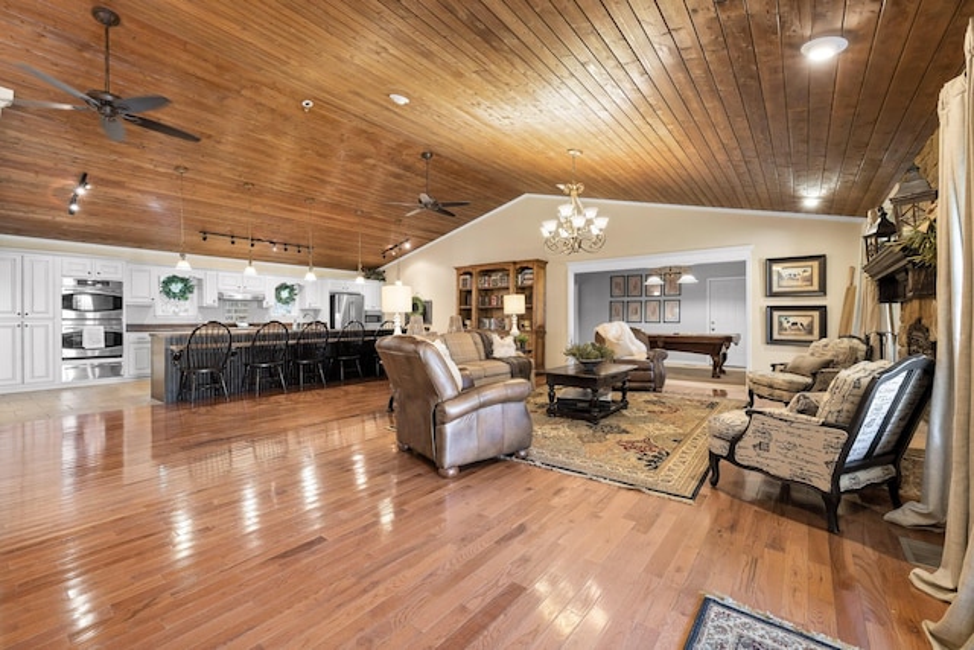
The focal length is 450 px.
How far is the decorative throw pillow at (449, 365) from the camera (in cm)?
329.7
